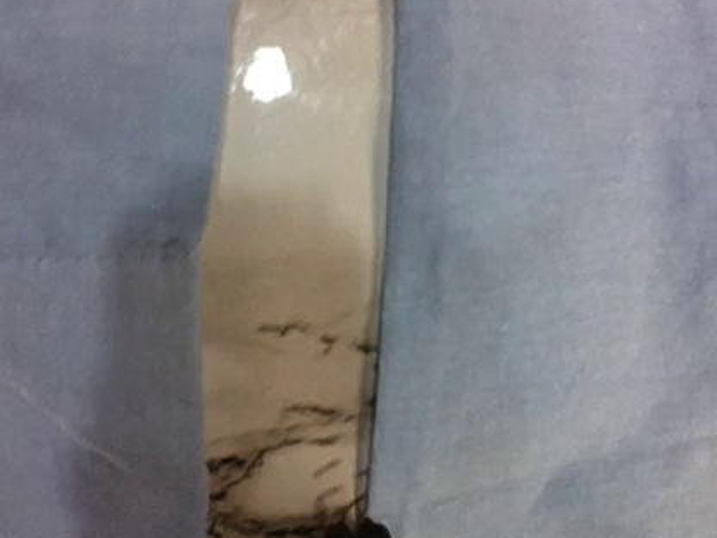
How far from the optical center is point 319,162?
0.086 metres

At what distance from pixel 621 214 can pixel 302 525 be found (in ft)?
0.250

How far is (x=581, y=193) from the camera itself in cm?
9.3

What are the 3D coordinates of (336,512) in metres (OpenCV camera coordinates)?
(-0.004, 0.042, 0.094)

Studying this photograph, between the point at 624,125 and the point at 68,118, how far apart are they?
89mm

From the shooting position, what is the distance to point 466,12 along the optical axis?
0.282 feet

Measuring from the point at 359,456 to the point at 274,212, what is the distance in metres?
0.042

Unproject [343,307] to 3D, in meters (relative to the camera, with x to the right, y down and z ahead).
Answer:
(-0.002, 0.006, 0.090)

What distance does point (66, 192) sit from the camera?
0.246 feet

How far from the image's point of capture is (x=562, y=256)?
0.094 m

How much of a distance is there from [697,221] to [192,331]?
0.091 meters

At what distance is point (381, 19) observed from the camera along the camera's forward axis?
0.275ft

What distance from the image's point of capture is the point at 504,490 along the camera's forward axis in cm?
9.9

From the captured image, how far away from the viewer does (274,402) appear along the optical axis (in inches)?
3.55

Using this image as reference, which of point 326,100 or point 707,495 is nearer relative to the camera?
point 326,100

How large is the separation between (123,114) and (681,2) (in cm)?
10.0

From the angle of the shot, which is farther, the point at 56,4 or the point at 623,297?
the point at 623,297

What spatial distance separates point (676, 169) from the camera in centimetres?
9.6

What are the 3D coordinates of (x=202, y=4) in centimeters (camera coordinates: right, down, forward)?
(-2.3, -3.9, 7.8)

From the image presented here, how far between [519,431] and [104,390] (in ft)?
0.223

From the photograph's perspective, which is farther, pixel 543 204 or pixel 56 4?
pixel 543 204
